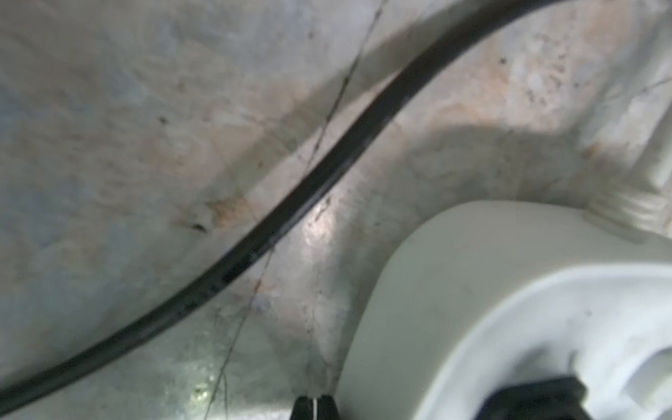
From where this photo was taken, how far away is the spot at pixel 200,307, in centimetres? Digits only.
7.2

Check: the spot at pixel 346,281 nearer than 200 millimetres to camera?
yes

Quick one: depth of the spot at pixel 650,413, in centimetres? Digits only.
9.6

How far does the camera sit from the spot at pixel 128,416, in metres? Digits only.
0.081

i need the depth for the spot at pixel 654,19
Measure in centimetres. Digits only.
8.3

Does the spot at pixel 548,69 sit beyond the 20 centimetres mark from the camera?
no

